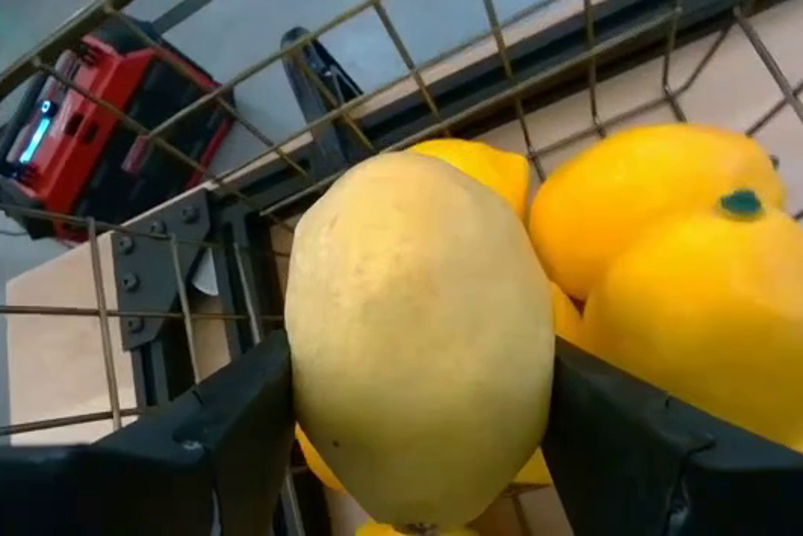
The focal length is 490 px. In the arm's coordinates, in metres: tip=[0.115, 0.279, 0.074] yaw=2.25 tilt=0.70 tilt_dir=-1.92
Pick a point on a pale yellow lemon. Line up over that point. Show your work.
Pale yellow lemon: pixel (421, 332)
Where the gripper would land: (416, 353)
Error right in the picture ≈ 0.011 m
Error up in the picture ≈ 0.000 m
Picture right, in the arm's axes = (cos(yaw), sin(yaw)) = (cos(2.25), sin(2.25)) = (-0.628, 0.778)
Picture up, in the arm's axes = (-sin(yaw), cos(yaw)) = (-0.778, -0.628)
Move = error right · picture right + error up · picture up = 0.011 · (-0.628, 0.778) + 0.000 · (-0.778, -0.628) = (-0.007, 0.009) m
Goal = tip + move = (0.115, 0.279) + (-0.007, 0.009) = (0.108, 0.288) m
Length of the move = √((-0.007)² + 0.009²) = 0.011 m
Lined up before the move (within 0.02 m)? 0.011 < 0.02, so yes
